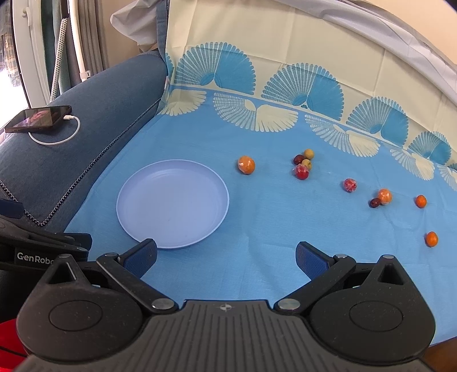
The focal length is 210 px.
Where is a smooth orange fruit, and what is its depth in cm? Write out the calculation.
Pixel: (246, 164)
Edge pixels: (239, 158), (253, 171)
Size in the image = √((253 − 239)² + (171 − 158)²) = 19 px
Physical size ≈ 4.2 cm
Depth = focal length × physical size / size in the image = 210 × 4.2 / 19 = 46.4 cm
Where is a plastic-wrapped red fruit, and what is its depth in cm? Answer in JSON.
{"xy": [302, 172], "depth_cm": 44.8}
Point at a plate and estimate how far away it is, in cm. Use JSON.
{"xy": [175, 203], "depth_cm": 38.2}
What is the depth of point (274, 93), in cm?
62.8
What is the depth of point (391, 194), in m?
0.442
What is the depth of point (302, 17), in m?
0.457
